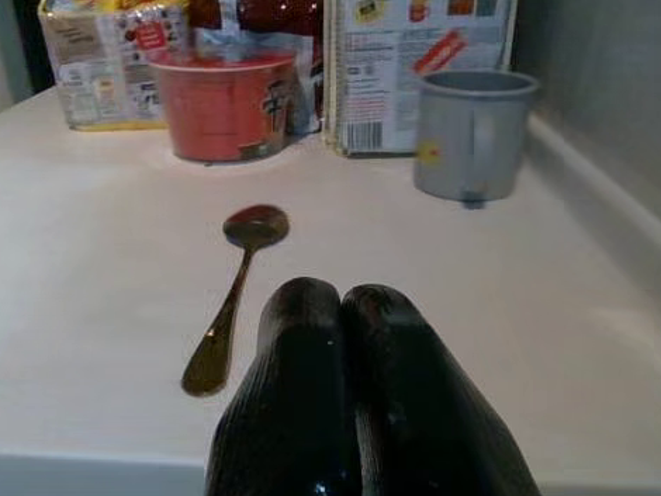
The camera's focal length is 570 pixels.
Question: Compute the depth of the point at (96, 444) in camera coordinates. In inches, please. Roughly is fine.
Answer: About 8 inches.

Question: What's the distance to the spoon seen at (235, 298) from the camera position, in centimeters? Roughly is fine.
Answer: About 30 centimeters.

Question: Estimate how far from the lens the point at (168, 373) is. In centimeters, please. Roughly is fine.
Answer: About 25 centimeters.

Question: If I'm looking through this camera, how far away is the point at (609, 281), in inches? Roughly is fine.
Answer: About 12 inches.

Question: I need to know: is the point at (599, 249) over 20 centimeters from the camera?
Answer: Yep.

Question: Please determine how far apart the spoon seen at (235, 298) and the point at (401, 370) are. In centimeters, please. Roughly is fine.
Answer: About 24 centimeters.

